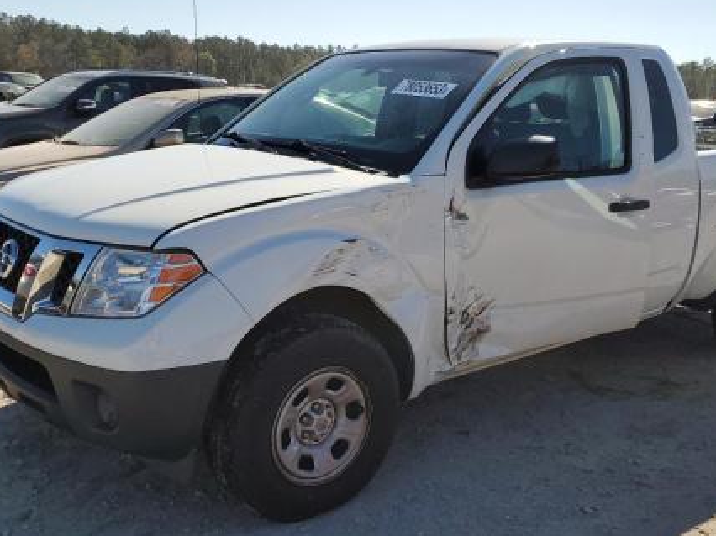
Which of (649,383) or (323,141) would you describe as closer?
(323,141)

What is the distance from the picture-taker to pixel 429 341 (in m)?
3.54

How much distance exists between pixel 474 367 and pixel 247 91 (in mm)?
5266

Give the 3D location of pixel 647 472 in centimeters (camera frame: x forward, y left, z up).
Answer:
(375, -133, -94)

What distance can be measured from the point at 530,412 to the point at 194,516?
1.91 m

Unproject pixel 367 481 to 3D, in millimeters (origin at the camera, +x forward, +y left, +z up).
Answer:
(3448, -39, -879)

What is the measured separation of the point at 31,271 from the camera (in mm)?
3148

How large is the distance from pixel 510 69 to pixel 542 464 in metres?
1.81

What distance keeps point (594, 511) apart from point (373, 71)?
233 cm

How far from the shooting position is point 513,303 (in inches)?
149

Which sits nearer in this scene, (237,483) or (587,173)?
(237,483)

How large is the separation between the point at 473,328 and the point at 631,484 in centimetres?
99

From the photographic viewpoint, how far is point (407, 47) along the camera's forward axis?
171 inches

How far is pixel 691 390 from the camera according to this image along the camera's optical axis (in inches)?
189

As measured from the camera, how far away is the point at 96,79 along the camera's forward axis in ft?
33.4

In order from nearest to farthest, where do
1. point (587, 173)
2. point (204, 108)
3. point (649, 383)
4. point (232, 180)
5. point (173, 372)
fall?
point (173, 372) < point (232, 180) < point (587, 173) < point (649, 383) < point (204, 108)

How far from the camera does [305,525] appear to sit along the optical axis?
3.26m

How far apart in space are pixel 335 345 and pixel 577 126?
5.81 ft

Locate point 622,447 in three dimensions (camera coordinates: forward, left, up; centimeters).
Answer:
(402, -129, -88)

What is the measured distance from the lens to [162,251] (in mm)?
2872

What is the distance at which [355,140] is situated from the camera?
150 inches

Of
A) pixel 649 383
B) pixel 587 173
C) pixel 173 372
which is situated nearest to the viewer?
pixel 173 372
